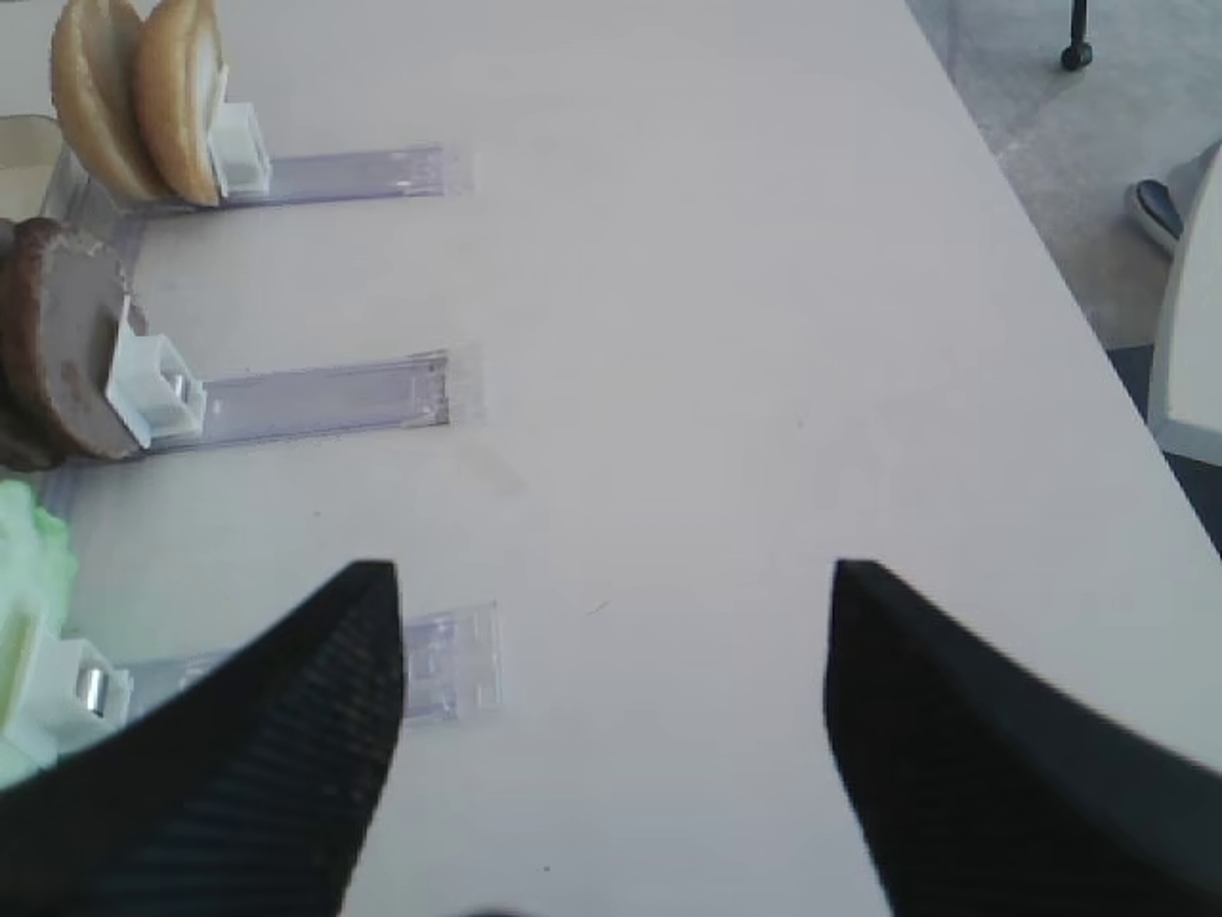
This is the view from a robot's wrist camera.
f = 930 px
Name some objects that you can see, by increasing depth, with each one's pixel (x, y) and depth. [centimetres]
white plastic block: [48, 719]; 27.9 cm
brown burger patty: [62, 302]; 32.4 cm
clear plastic rail: [453, 673]; 32.5 cm
white plastic block: [149, 384]; 35.9 cm
clear plastic rail: [411, 392]; 40.0 cm
white plastic block: [241, 161]; 45.6 cm
clear plastic rail: [75, 197]; 46.4 cm
shoe: [1150, 203]; 158.2 cm

